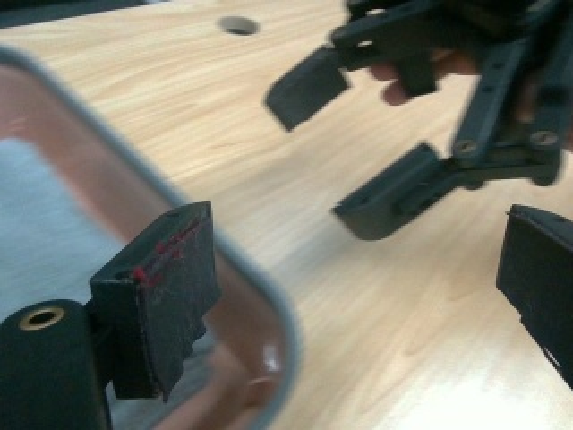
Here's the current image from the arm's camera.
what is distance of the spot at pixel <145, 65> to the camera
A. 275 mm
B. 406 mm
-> B.
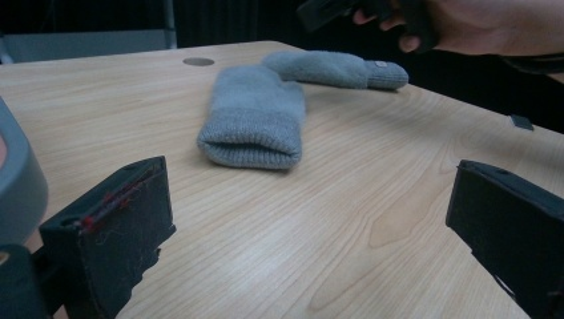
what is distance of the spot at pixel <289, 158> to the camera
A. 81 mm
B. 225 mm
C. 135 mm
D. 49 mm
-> B.
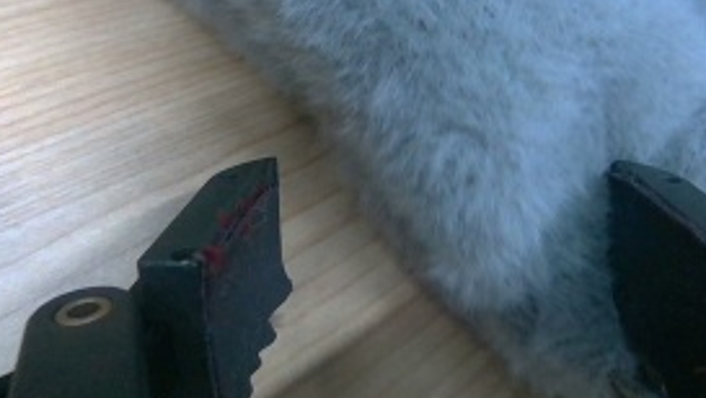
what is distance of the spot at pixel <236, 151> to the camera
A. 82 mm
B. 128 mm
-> B.
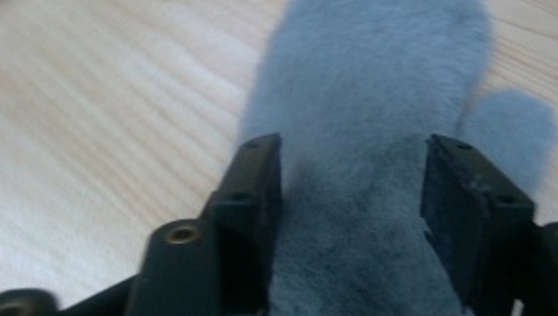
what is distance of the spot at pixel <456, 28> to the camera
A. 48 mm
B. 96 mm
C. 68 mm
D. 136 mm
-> D.
